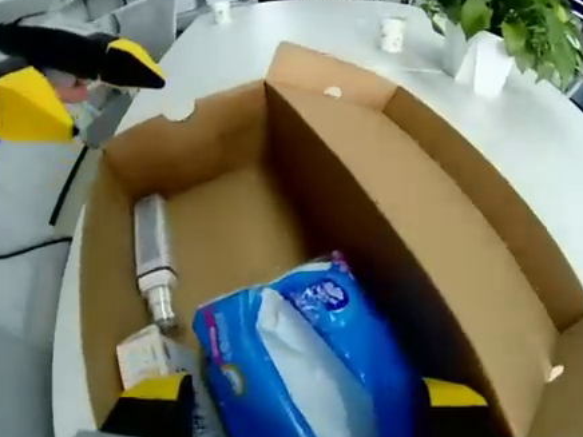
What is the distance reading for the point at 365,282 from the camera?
0.159m

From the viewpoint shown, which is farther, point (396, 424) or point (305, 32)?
point (305, 32)

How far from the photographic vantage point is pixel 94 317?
115 millimetres

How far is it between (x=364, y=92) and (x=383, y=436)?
0.298 meters

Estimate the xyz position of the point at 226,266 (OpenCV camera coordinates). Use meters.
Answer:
(-0.050, 0.037, 0.212)

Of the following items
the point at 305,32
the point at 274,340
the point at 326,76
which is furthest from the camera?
the point at 305,32

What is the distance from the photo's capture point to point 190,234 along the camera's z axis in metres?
0.232

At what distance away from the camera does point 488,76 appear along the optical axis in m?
0.386

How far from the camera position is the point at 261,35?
24.71 inches

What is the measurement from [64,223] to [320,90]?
1.787 meters

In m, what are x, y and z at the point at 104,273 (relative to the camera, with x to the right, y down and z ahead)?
(-0.117, 0.031, 0.146)

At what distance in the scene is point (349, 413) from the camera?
9.9cm

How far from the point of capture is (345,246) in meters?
0.175

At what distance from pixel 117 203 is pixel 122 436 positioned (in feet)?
0.620

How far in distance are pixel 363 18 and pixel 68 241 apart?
1.022m

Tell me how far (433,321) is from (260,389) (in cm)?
8.3

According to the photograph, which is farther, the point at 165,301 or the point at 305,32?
the point at 305,32

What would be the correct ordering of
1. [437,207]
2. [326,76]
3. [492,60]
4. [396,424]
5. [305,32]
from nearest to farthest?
[396,424] < [437,207] < [326,76] < [492,60] < [305,32]

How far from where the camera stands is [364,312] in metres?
0.130

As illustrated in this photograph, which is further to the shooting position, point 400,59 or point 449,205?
point 400,59

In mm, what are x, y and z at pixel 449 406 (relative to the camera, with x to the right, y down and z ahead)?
(52, 60, 65)

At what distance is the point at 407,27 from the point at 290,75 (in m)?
0.801

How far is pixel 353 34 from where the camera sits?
0.613 m
